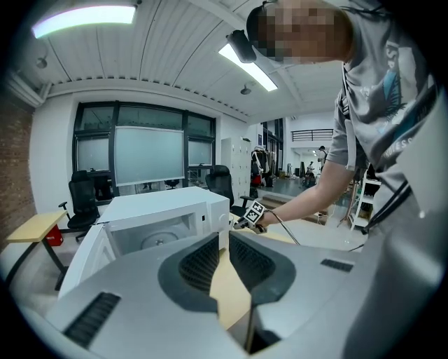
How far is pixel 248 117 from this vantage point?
3268 mm

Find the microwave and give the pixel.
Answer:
(157, 214)

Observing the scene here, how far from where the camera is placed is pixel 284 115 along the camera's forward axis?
257.3cm

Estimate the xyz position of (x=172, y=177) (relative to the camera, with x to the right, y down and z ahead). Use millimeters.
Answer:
(-1363, -81, 2538)

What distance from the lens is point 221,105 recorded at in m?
2.497

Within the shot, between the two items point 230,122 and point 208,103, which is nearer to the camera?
point 208,103

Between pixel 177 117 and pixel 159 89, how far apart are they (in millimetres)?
876

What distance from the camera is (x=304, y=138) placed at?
467.2 centimetres

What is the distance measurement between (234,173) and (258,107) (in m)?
2.072

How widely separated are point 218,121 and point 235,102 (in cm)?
75.7

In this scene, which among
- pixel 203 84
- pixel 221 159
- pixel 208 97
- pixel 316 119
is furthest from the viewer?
pixel 316 119

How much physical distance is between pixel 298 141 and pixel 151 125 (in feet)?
21.380

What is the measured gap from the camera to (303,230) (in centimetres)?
172.7

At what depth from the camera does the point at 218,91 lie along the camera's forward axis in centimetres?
194.5

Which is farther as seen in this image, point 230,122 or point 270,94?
point 230,122

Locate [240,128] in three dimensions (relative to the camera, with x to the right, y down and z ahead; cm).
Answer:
(53.2, -185.8, 355.6)

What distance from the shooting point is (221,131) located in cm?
295.1

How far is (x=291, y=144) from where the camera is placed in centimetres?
514.7
